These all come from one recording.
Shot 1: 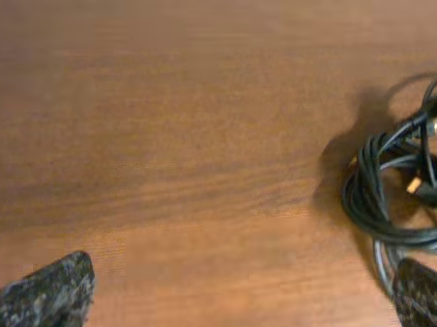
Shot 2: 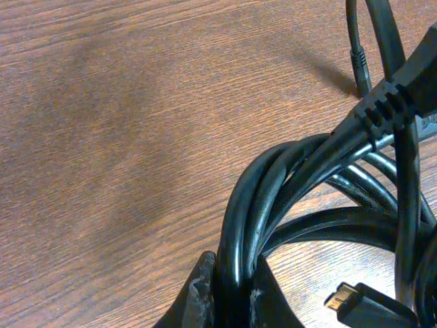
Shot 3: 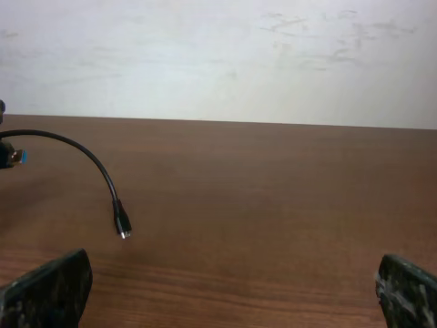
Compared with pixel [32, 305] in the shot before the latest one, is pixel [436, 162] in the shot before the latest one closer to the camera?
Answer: no
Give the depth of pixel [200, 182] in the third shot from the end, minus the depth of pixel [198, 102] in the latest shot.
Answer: -35.2 cm
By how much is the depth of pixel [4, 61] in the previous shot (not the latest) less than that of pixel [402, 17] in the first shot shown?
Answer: 14.2 cm
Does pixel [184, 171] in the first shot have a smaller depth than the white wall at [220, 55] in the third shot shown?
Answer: yes
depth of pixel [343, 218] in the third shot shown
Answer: 36.0 cm
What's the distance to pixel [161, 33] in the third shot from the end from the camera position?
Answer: 33.9 cm
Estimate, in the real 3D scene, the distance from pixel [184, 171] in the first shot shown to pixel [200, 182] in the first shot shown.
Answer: 1.8 cm
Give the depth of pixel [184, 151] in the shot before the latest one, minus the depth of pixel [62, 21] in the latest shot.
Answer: -38.3 cm
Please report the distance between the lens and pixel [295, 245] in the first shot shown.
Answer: 25.3 cm
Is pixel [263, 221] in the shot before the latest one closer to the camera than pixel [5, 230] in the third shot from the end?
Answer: yes
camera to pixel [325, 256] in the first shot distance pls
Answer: 24.9 cm
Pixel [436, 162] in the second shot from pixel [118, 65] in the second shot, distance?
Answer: 25.3 cm
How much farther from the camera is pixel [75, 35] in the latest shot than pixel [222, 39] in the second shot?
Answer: 37.6 cm
